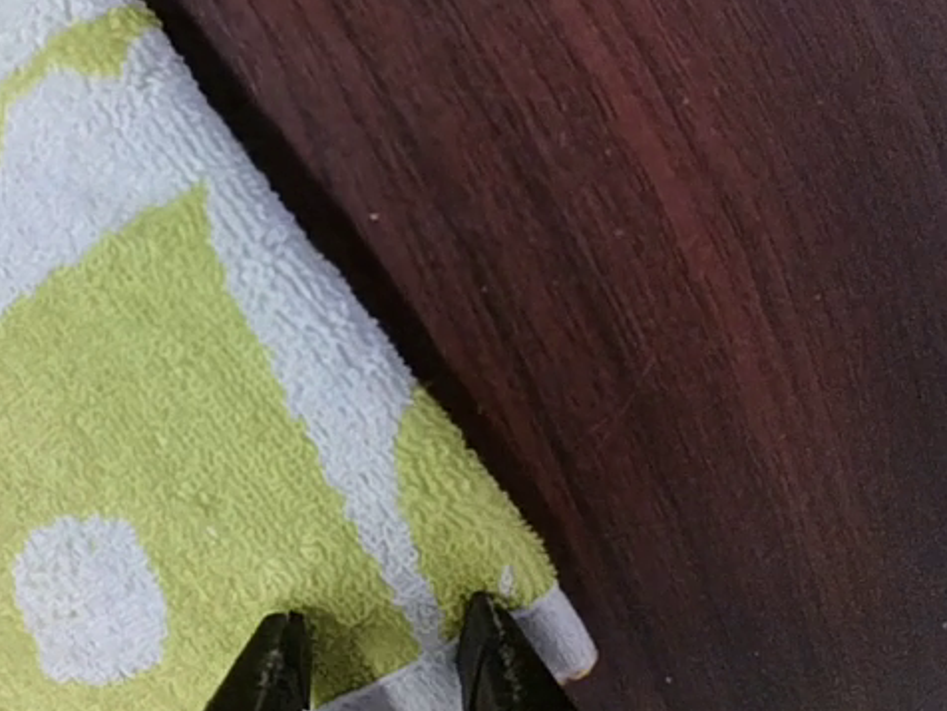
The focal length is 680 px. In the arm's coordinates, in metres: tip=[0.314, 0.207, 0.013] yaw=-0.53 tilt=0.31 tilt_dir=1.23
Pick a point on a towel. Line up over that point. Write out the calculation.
Towel: at (62, 397)
Spot straight below the gripper: (387, 642)
Gap right in the image: about -0.048 m
Gap up in the image: about 0.038 m
Image right, in the arm's axes = (cos(yaw), sin(yaw)) = (cos(-0.53), sin(-0.53)) = (0.863, -0.506)
Image up, in the arm's axes = (-sin(yaw), cos(yaw)) = (0.506, 0.863)
Move = gap right * image right + gap up * image up = -0.048 * (0.863, -0.506) + 0.038 * (0.506, 0.863) = (-0.022, 0.057) m
Target = tip + move = (0.314, 0.207) + (-0.022, 0.057) = (0.292, 0.264) m
Length of the move = sqrt((-0.022)^2 + 0.057^2) = 0.061 m
Already lined up (within 0.02 m)? 0.061 >= 0.02, so no
